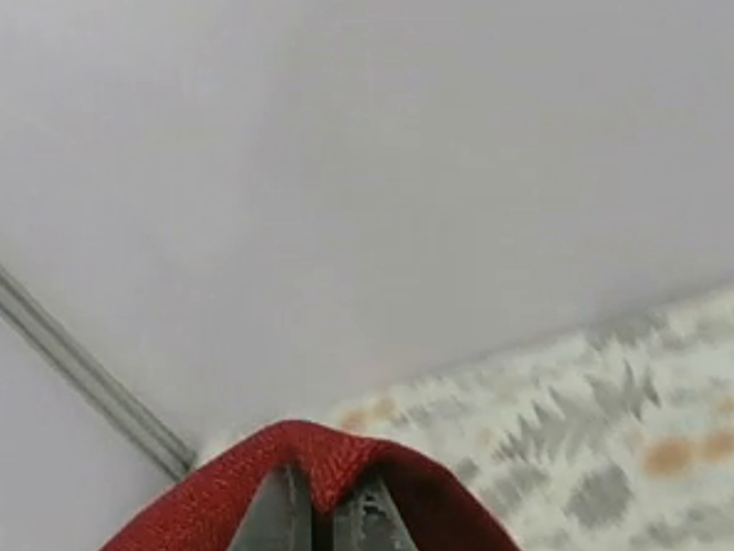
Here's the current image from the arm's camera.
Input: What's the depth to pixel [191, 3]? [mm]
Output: Estimated at 877 millimeters.
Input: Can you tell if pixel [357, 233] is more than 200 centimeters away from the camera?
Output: nope
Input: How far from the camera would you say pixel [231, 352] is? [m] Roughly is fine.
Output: Pixel [231, 352] sits about 1.15 meters away.
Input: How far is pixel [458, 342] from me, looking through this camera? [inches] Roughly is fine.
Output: Roughly 41 inches from the viewpoint.
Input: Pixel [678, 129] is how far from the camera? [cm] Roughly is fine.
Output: It's 84 centimeters away.
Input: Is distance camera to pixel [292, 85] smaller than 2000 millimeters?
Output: yep
